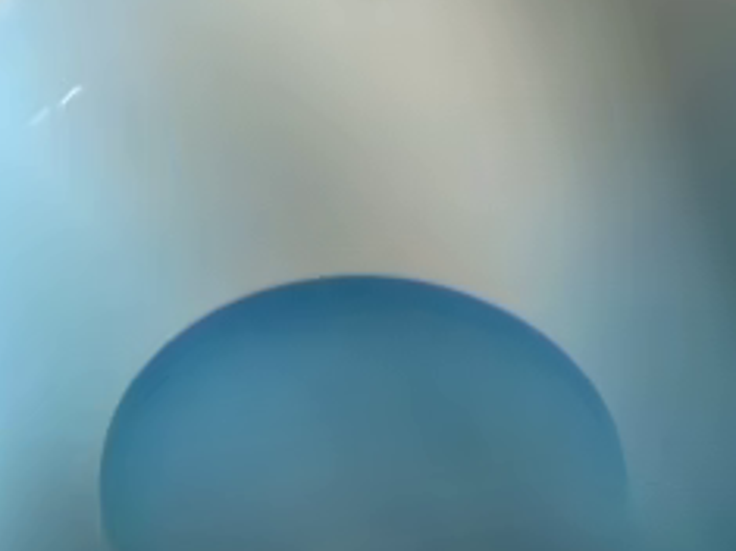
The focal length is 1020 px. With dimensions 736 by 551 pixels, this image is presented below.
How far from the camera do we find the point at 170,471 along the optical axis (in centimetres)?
7.4

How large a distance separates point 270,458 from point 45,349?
18 mm

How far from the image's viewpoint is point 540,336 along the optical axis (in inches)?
2.73

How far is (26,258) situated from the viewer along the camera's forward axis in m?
0.068

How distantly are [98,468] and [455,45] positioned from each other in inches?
1.55

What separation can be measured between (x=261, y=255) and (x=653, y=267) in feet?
0.085

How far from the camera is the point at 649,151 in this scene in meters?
0.064

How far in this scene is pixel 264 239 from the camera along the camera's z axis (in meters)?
0.067

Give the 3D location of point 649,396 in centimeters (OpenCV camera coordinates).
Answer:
(2.0, 0.9, 7.1)

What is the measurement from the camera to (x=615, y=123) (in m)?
0.064

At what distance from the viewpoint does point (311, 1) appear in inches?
2.43

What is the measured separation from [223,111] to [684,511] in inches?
1.75

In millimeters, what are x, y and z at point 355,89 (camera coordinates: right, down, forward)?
(-1, -11, 63)

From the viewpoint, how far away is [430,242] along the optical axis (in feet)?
0.219

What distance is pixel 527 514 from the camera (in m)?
0.075

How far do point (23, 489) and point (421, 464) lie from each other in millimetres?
30

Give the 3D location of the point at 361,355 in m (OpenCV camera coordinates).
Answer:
(0.000, 0.006, 0.070)
